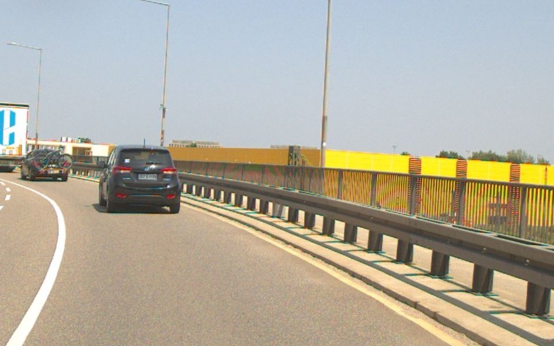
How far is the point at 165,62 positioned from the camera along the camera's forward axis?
47612mm

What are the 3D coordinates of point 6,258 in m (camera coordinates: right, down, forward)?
(-3.66, 1.11, 12.72)

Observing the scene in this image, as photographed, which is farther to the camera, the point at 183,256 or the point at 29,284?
the point at 183,256

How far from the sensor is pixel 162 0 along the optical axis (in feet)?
156

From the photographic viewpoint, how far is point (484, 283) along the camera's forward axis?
10137 mm

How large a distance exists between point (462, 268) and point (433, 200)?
727 cm

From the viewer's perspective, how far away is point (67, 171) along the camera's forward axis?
42.4 meters

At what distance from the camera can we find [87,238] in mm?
15570

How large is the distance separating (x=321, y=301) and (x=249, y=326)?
5.63 feet

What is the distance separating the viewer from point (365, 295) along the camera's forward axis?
33.1 feet

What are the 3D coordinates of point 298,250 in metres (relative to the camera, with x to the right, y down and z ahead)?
(0.32, 1.12, 14.52)

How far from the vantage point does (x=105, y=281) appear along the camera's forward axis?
35.1ft

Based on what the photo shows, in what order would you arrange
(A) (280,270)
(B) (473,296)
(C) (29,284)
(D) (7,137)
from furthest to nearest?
1. (D) (7,137)
2. (A) (280,270)
3. (C) (29,284)
4. (B) (473,296)

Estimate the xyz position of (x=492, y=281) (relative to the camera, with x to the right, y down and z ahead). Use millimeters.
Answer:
(2259, 1091, 10272)

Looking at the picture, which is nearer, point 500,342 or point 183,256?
point 500,342

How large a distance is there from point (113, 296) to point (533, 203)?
26.0 feet

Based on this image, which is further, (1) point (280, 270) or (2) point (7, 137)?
(2) point (7, 137)

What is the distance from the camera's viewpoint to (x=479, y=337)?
26.2 feet

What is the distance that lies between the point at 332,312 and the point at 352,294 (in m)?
1.06

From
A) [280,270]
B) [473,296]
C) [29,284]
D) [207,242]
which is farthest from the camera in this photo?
[207,242]

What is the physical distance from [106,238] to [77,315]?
7334 millimetres

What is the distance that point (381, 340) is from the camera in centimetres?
791

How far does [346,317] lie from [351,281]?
236cm
